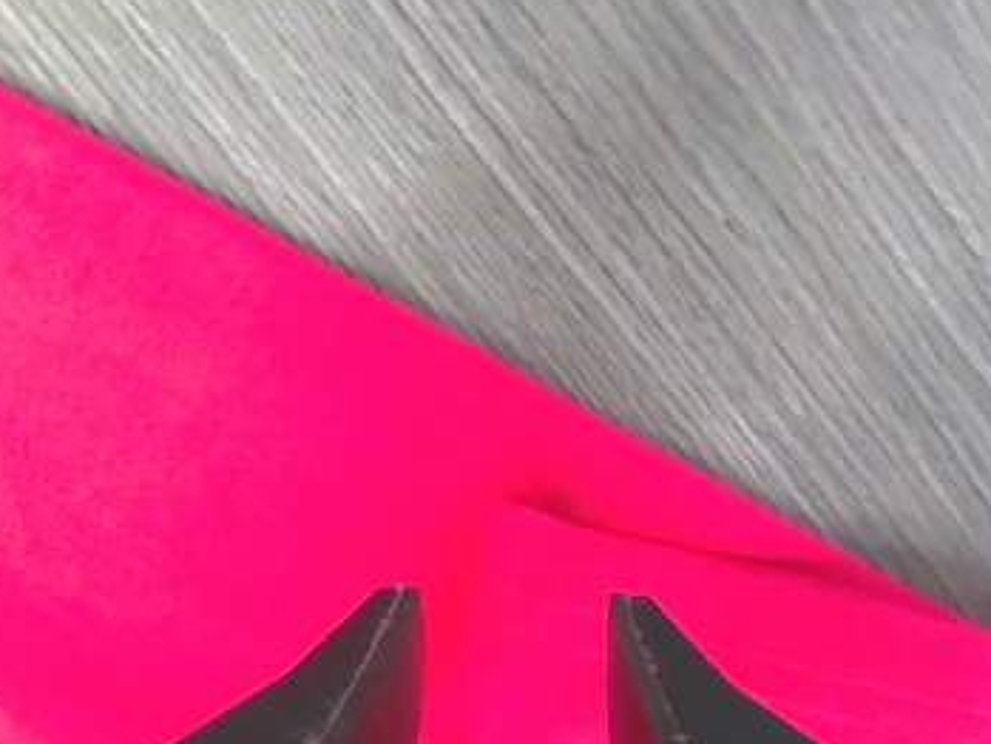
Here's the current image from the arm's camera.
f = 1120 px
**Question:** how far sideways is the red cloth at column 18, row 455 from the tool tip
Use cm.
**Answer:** 8.6 cm to the left

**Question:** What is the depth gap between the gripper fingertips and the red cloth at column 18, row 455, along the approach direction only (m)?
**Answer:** ~0.044 m

